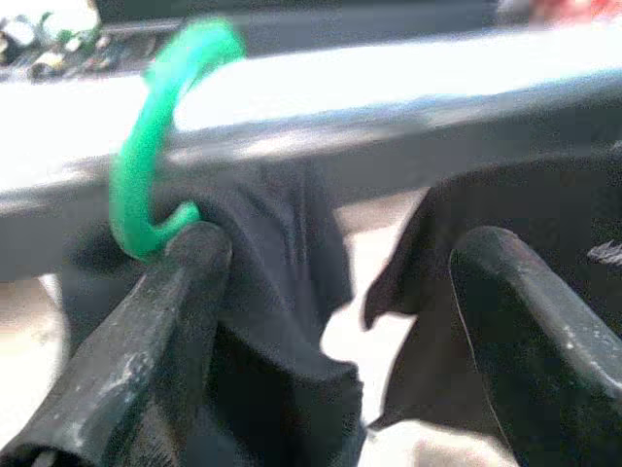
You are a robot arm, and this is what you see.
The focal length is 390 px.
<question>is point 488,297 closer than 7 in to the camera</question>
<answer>yes</answer>
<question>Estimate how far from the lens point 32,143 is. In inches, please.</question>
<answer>3.1 in or so.</answer>
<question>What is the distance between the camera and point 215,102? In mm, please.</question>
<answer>Point 215,102 sits about 74 mm away.</answer>
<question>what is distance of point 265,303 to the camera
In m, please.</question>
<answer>It's 0.104 m away.</answer>
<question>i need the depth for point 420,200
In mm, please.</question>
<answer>Looks like 378 mm.</answer>
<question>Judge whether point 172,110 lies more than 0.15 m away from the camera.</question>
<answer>no</answer>
